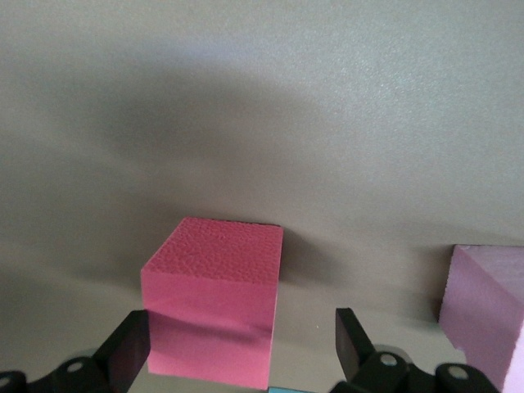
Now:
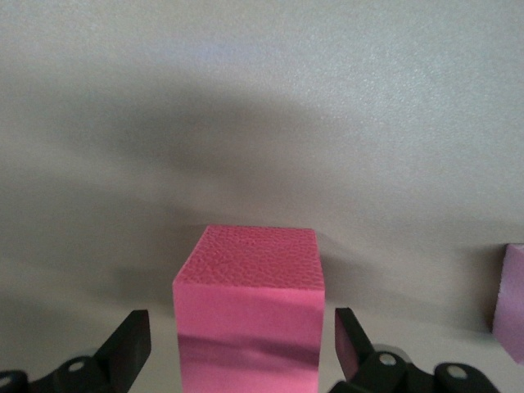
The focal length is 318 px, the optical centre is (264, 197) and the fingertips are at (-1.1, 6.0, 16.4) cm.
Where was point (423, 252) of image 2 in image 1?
[382, 249]
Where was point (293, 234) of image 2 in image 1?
[262, 231]
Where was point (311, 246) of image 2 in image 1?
[275, 243]
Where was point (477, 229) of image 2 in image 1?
[430, 231]
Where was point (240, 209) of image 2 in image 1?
[217, 202]
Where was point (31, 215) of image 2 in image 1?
[23, 197]
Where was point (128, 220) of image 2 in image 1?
[113, 206]
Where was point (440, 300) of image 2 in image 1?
[395, 292]
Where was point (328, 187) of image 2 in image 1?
[299, 187]
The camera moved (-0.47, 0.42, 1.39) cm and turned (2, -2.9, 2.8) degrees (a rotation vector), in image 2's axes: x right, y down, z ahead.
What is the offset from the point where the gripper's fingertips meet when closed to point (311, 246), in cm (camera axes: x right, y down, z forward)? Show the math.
Same point in image 1: (275, 243)
Lens distortion: small, but there's too little parallax to triangulate reliably
Depth ~ 15.0 cm
Right of the camera = (x - centre x) * depth / focal length = (311 - 264) * 15.0 / 318 = 2.2 cm
Down from the camera = (y - centre y) * depth / focal length = (246 - 197) * 15.0 / 318 = 2.3 cm
From the fingertips = (right, down, depth) - fingertips = (2.2, 2.3, 15.0) - (-1.1, 6.0, 16.4) = (3.3, -3.7, -1.4) cm
If I closed now, would that point be between the fingertips? no
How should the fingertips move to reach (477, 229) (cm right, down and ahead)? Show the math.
Same point in image 1: (430, 231)
Lens distortion: small, but there's too little parallax to triangulate reliably
Depth ~ 16.4 cm
Right of the camera ~ 11.2 cm
Down from the camera ~ 1.7 cm
From the fingertips = (right, down, depth) - fingertips = (11.2, 1.7, 16.4) - (-1.1, 6.0, 16.4) = (12.3, -4.3, 0.0) cm
If I closed now, would that point be between the fingertips? no
